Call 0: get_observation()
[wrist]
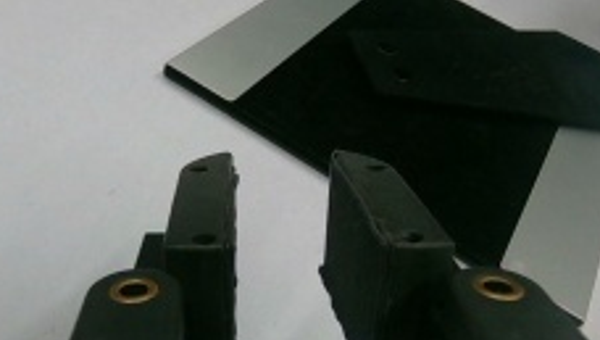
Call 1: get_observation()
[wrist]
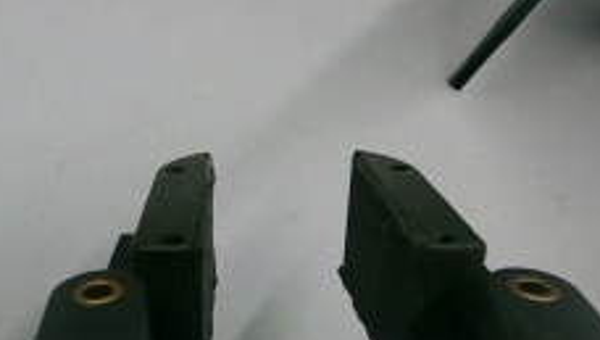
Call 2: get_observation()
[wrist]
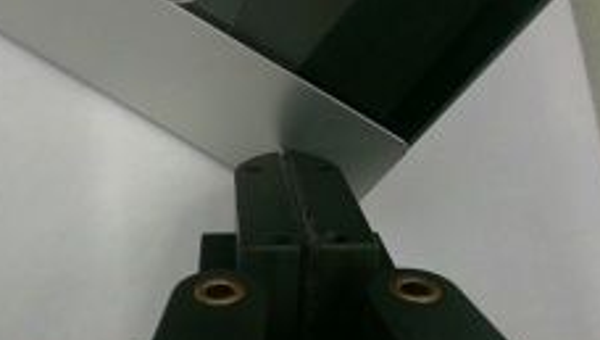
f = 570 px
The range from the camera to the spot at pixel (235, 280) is 7.1 centimeters.
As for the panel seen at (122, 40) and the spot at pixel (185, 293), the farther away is the panel seen at (122, 40).
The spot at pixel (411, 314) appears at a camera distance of 6.9 centimeters.
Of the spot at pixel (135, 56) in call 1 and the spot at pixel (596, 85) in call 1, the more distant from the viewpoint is the spot at pixel (596, 85) in call 1.
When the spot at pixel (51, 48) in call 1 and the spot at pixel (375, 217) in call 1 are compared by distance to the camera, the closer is the spot at pixel (375, 217) in call 1.
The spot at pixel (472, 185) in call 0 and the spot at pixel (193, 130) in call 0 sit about 9.8 centimeters from each other.
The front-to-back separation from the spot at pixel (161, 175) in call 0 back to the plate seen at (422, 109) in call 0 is 5.4 centimeters.
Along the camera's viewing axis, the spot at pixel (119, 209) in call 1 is 14.2 centimeters out.
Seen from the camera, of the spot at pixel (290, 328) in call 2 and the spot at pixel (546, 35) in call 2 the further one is the spot at pixel (546, 35) in call 2.
